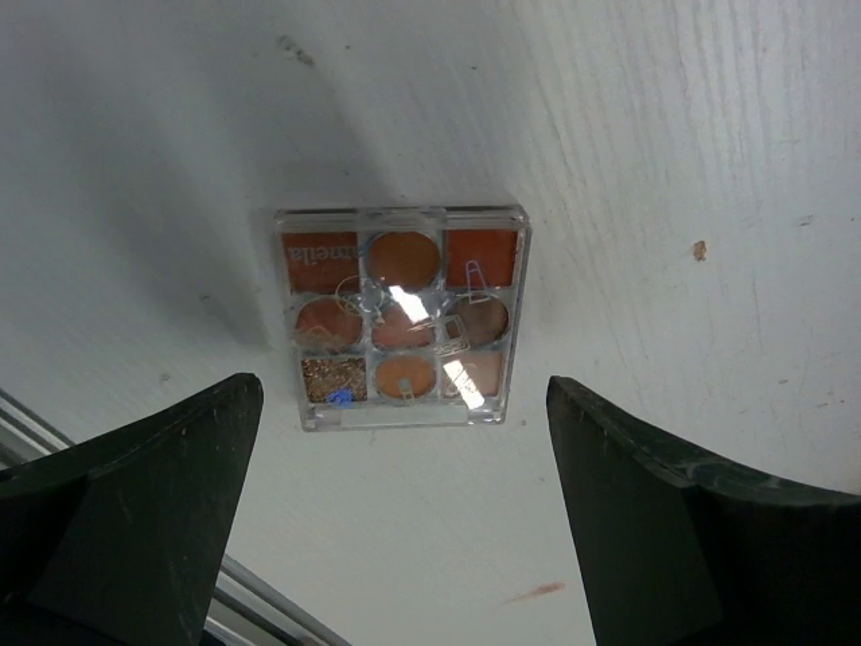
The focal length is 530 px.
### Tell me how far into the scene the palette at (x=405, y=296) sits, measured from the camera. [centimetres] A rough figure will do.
roughly 15 centimetres

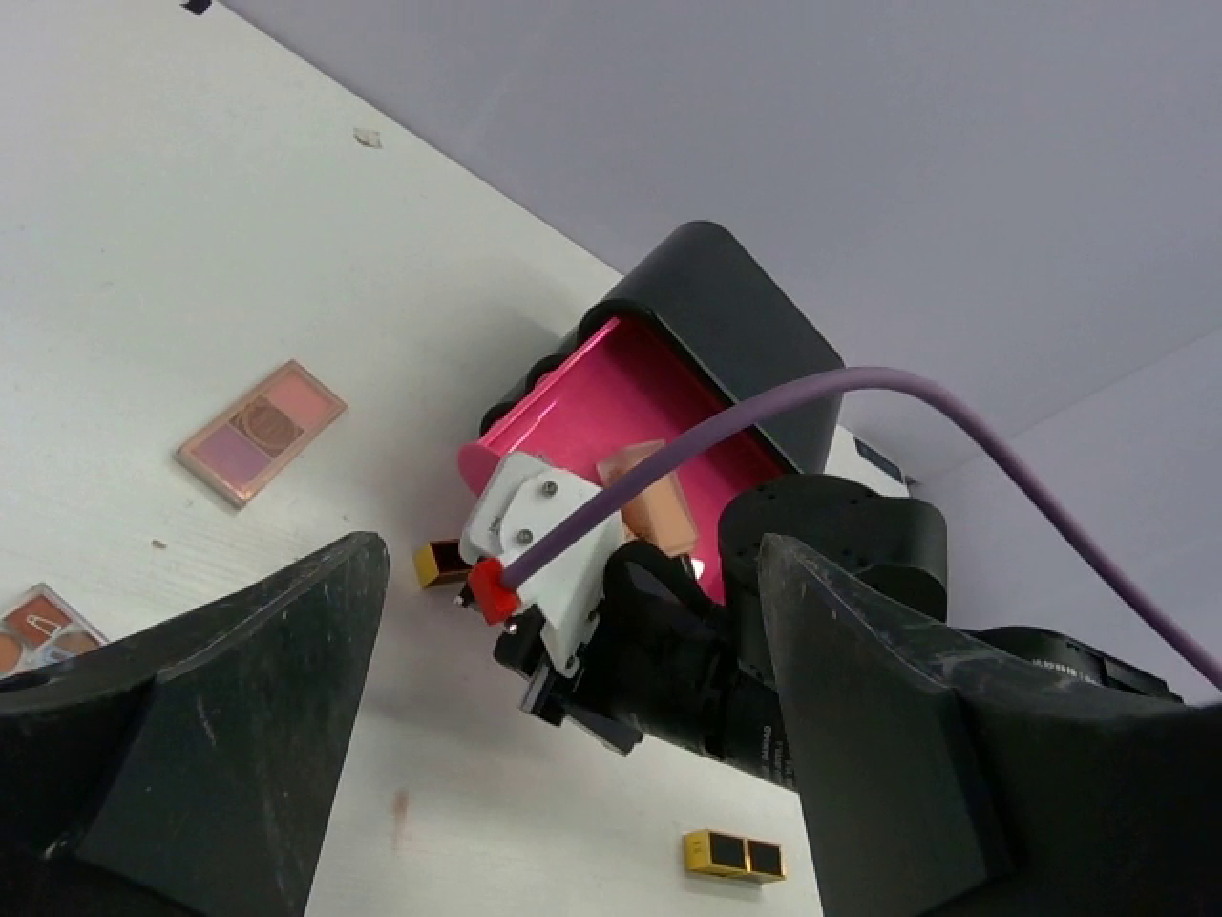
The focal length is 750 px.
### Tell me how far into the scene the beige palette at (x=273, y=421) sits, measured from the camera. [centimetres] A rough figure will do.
roughly 46 centimetres

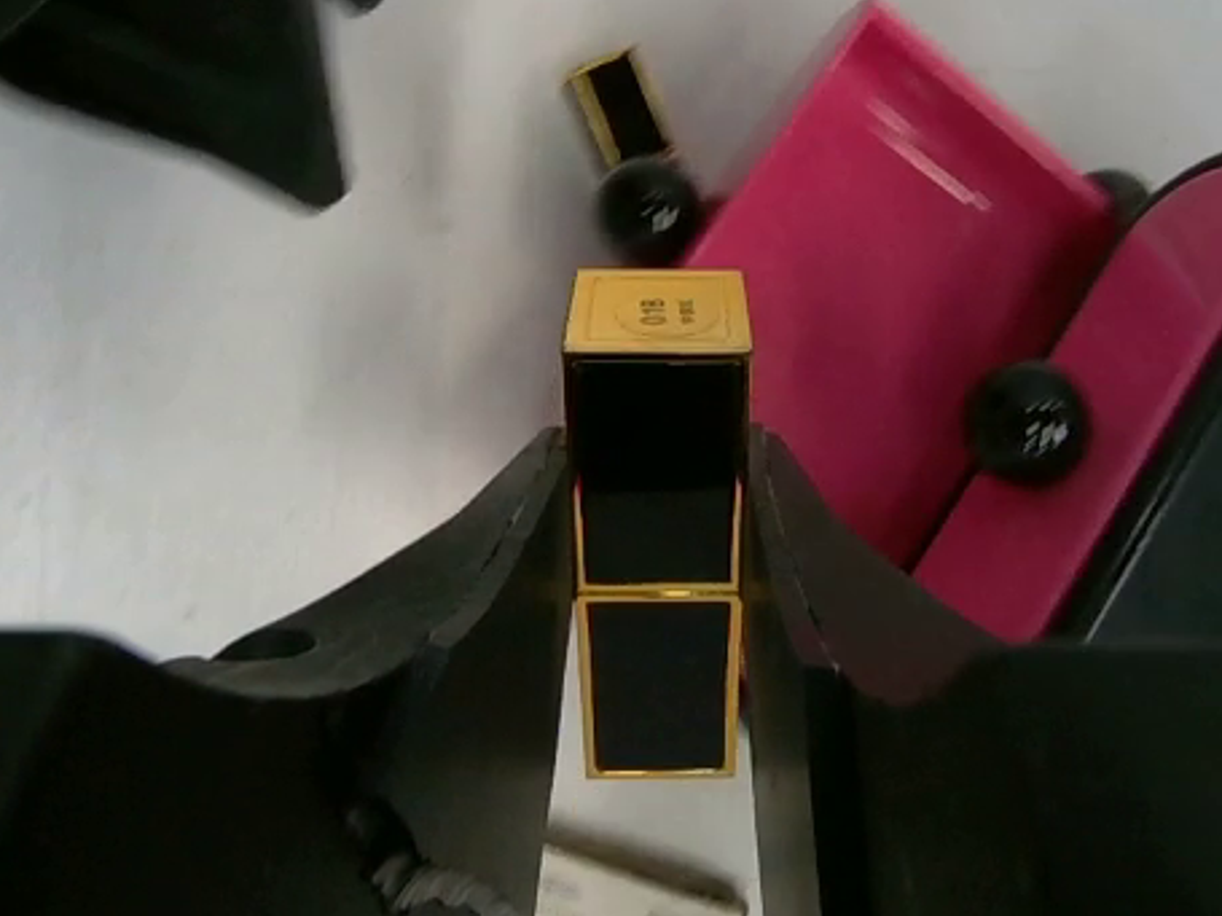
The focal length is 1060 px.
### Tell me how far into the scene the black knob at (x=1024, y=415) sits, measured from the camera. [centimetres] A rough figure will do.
roughly 23 centimetres

